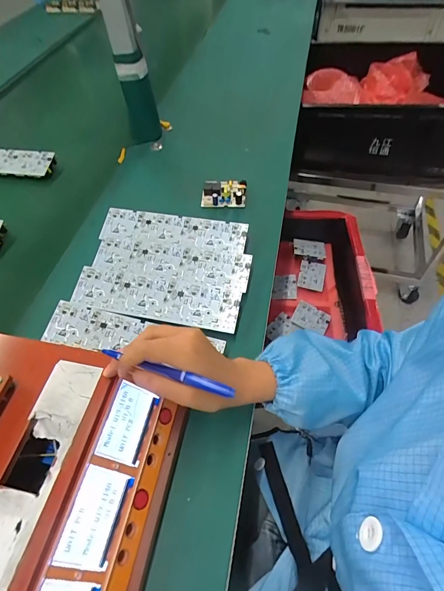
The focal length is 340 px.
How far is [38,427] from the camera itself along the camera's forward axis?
31.9 cm

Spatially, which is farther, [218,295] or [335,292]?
[335,292]

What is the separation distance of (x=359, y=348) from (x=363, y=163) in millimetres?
826

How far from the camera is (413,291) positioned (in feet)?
4.20

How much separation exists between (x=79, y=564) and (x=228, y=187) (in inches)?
21.28

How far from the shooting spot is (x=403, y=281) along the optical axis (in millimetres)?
1272

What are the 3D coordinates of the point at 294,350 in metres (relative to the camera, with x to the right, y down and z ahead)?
(0.082, 0.062, 0.377)

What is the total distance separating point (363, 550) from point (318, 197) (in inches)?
60.68

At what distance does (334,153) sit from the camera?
1038mm

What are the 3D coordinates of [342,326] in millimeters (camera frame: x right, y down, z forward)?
(272, 71, 759)

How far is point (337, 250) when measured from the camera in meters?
0.88

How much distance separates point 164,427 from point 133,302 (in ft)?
0.60

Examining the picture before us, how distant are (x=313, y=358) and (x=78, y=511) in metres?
0.27

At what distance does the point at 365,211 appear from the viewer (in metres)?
1.59

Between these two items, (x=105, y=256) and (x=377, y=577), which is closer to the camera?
(x=377, y=577)

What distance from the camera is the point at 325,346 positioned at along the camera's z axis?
406mm

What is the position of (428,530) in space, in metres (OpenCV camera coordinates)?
(0.114, 0.130, 0.185)

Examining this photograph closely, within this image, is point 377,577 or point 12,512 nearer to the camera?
point 377,577

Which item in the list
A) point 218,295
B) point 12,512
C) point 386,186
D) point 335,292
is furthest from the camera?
point 386,186

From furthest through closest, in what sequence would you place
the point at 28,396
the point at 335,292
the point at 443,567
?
the point at 335,292 → the point at 28,396 → the point at 443,567

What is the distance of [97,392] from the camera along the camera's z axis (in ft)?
1.06

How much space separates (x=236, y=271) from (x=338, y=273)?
514 mm

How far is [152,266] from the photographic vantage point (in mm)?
504
